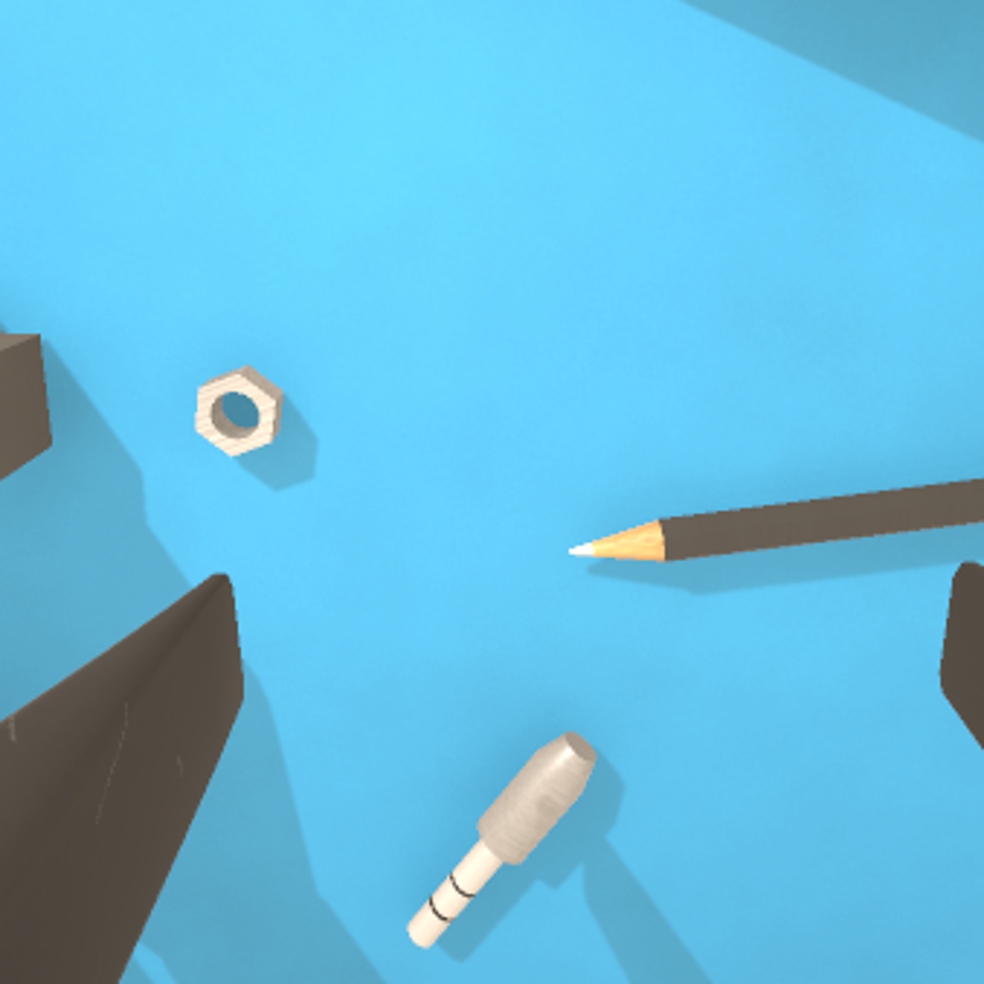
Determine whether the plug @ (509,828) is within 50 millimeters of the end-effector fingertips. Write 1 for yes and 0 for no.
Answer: 0
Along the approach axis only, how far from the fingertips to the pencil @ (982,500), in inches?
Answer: Estimated 2.0 inches.
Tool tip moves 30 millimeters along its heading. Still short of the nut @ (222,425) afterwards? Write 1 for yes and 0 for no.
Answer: 1
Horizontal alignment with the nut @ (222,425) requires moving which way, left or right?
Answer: For the nut @ (222,425), it's left.
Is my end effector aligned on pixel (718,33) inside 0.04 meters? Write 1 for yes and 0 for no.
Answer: 0
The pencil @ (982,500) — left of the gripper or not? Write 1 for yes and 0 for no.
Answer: 0
